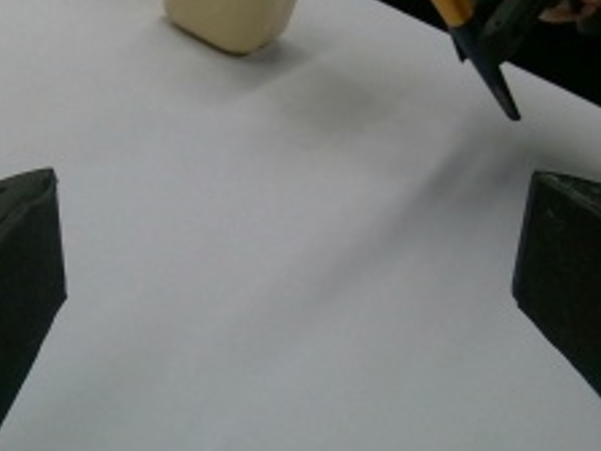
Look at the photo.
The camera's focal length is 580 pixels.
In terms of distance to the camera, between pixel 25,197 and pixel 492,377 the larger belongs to pixel 492,377.
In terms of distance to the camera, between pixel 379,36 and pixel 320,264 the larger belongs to pixel 379,36.
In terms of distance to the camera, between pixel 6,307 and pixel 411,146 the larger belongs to pixel 411,146.
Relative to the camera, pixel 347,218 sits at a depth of 330 mm.
